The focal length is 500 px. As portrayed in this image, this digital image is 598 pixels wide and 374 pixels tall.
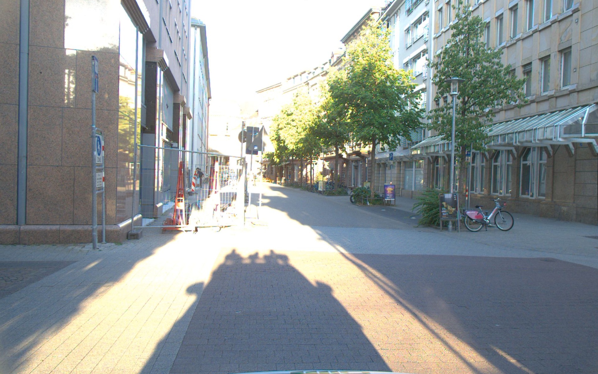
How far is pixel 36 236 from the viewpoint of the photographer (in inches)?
399

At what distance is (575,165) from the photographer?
19871 mm

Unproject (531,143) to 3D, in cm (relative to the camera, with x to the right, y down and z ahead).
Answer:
(961, -165, 2124)

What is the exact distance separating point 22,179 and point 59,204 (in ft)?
2.76

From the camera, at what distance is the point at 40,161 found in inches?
404

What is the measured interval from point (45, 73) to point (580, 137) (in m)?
18.6

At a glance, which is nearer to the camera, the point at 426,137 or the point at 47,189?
the point at 47,189

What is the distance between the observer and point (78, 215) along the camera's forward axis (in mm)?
10524

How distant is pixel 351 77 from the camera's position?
34.8m

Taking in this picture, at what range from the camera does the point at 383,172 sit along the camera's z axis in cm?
5022

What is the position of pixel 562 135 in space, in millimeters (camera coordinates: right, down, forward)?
(9417, -1676, 18344)

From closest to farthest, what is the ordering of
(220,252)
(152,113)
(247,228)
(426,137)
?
(220,252), (247,228), (152,113), (426,137)

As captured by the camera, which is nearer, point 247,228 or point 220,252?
point 220,252

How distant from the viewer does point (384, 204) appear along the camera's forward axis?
104ft

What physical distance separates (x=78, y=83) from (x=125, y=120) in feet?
4.24

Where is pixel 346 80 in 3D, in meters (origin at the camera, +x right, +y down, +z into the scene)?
(2.73, -6.36, 32.53)

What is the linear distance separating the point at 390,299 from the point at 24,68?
8412 millimetres

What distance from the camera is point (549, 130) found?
62.9ft

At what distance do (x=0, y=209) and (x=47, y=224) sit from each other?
3.01ft

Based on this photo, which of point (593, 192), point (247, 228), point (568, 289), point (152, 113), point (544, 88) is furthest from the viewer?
point (544, 88)

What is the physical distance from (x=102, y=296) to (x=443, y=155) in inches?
1143

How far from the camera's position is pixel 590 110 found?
1837 centimetres
